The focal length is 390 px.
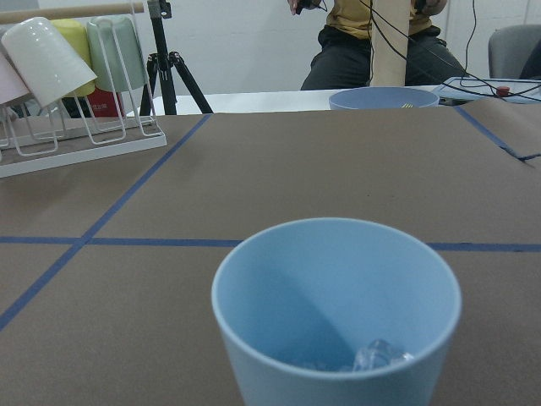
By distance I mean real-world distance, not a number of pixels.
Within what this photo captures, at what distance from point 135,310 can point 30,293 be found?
83 millimetres

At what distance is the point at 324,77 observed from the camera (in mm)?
1405

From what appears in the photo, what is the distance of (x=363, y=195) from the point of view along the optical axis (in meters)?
0.367

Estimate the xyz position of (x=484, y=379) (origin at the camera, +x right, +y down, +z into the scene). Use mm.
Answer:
(103, 84, 188)

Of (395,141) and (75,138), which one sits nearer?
(395,141)

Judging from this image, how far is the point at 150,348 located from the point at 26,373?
0.214 ft

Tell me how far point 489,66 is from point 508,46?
0.088 m

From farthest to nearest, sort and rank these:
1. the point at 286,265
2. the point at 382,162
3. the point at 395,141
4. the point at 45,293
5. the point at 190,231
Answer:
1. the point at 395,141
2. the point at 382,162
3. the point at 190,231
4. the point at 45,293
5. the point at 286,265

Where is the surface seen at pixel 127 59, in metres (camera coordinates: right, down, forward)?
(-0.189, -0.192, 0.518)

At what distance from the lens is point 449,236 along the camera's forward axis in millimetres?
298

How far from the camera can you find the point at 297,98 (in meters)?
1.196

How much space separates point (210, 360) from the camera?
0.209 metres

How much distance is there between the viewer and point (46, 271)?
0.955 feet

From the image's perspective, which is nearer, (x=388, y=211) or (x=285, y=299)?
(x=285, y=299)

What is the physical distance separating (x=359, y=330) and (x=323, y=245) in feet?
0.142

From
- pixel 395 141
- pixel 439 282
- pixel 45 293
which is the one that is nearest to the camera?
pixel 439 282

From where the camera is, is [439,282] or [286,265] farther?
[286,265]

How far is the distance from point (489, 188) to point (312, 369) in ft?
0.908

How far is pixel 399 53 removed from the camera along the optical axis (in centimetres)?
112.9

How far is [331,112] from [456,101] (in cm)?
52.7

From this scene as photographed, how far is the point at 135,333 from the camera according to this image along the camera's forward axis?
23.0 cm

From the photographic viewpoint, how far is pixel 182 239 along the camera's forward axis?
318 mm

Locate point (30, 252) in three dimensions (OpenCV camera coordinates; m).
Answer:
(-0.194, 0.038, 0.317)
